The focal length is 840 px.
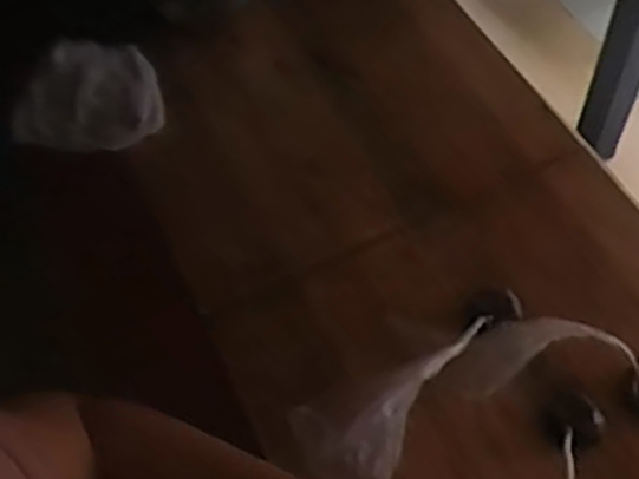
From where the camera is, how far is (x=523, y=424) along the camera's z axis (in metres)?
0.635

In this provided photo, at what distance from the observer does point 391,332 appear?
0.698m

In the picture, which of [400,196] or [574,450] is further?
[400,196]

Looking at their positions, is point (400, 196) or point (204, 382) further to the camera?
point (400, 196)

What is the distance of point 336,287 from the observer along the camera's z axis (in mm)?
726

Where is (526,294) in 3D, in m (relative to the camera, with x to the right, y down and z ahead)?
(0.179, 0.048, 0.725)

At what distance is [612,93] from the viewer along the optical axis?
5.380 feet

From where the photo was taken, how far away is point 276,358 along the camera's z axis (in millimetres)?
690

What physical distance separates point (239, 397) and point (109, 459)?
0.246 metres

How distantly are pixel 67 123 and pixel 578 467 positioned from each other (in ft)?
1.824

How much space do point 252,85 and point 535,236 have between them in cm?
32.5

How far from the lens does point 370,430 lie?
619 millimetres

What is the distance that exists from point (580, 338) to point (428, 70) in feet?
1.138

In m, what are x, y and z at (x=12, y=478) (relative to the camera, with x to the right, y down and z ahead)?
(-0.118, 0.092, 0.326)

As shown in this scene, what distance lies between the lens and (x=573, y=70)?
2.066 m

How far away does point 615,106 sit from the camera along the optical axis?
1.671m

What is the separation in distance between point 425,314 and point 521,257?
103 mm

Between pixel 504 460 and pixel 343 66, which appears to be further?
pixel 343 66

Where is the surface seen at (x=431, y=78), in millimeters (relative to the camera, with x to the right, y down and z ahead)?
(115, -166, 862)

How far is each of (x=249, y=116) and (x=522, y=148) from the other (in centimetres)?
27.7

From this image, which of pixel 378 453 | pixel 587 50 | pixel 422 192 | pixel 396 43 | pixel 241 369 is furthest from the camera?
pixel 587 50

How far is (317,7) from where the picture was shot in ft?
2.824

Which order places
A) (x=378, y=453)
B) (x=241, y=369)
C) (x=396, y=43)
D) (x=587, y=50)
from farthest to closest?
(x=587, y=50) → (x=396, y=43) → (x=241, y=369) → (x=378, y=453)
